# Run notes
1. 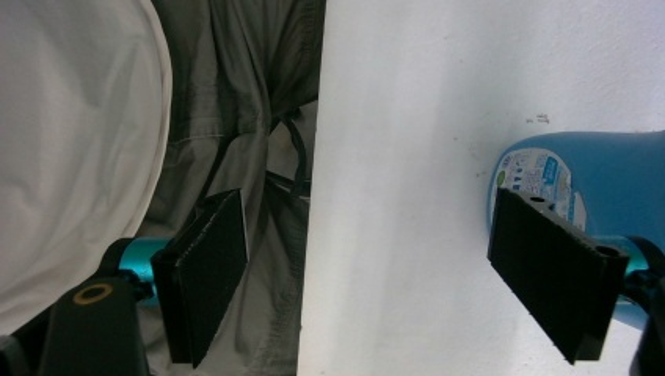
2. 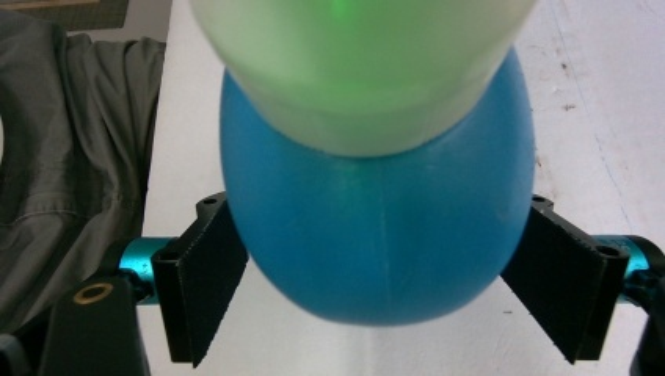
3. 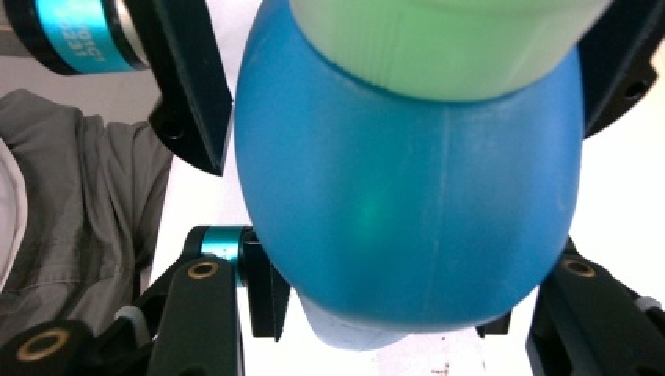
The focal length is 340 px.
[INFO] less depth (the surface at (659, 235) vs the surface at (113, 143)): surface at (659, 235)
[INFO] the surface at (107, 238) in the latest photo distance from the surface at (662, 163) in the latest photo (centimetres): 56.9
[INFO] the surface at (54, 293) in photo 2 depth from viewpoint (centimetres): 25.2
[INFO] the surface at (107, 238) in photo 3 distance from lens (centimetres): 34.2
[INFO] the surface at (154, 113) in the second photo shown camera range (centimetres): 33.4
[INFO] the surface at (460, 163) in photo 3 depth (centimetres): 4.5
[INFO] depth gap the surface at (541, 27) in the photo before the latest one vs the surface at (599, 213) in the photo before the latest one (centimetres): 4.4
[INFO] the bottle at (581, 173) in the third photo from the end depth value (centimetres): 15.2
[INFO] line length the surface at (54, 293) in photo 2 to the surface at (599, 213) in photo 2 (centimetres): 37.3
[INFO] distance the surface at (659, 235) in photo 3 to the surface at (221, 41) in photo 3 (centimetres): 49.4
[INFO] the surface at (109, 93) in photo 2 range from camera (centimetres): 31.5
